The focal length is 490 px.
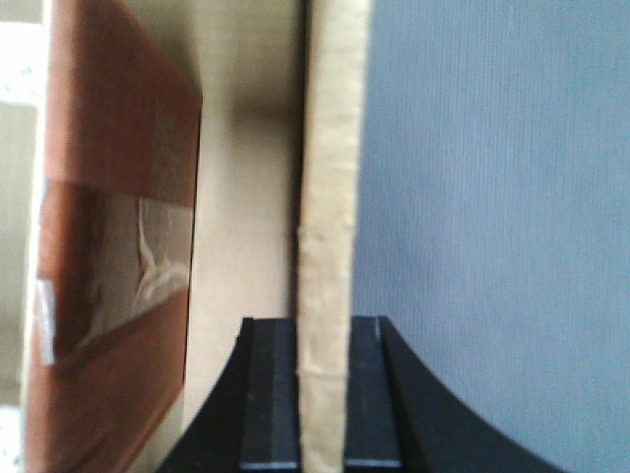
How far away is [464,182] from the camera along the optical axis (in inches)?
11.06

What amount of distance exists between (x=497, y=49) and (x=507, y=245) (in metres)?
0.113

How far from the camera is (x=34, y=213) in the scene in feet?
0.332

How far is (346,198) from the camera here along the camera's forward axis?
0.237ft

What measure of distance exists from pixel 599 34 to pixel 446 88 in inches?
3.53

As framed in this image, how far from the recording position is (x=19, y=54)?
11.0cm

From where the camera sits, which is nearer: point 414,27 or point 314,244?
point 314,244

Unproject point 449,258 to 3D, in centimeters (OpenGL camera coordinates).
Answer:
(7.7, -2.2, -27.9)

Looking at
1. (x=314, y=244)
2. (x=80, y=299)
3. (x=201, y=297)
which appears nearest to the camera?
(x=314, y=244)

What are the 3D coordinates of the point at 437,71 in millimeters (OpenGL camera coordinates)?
(71, 86, -284)

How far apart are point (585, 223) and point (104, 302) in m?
0.258

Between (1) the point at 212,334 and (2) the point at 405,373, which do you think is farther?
(1) the point at 212,334

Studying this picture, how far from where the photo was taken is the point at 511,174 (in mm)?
280

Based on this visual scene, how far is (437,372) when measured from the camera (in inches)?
10.97

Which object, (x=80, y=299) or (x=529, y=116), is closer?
(x=80, y=299)

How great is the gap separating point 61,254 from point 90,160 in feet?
0.077

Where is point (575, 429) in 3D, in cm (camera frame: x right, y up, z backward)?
(14.5, -11.6, -27.5)

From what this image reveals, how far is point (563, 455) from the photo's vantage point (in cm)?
27.3

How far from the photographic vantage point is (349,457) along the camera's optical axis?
2.84 inches

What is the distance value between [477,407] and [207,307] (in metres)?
0.161

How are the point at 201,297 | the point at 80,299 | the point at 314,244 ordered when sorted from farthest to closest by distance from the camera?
the point at 201,297 → the point at 80,299 → the point at 314,244

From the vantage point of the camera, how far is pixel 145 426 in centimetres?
17.0

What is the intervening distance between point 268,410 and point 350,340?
0.077 feet
